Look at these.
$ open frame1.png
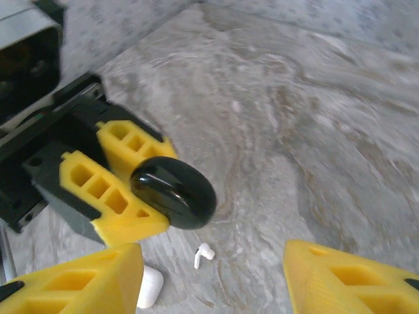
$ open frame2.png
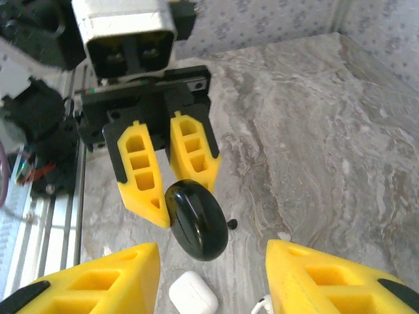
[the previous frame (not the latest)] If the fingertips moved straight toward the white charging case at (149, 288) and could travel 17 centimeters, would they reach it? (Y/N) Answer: N.
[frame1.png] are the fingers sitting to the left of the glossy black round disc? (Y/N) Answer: N.
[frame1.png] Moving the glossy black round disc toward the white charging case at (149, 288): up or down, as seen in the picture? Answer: Down.
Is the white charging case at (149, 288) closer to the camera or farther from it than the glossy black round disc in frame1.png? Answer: Farther.
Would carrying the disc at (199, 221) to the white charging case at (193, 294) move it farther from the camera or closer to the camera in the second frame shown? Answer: Farther.
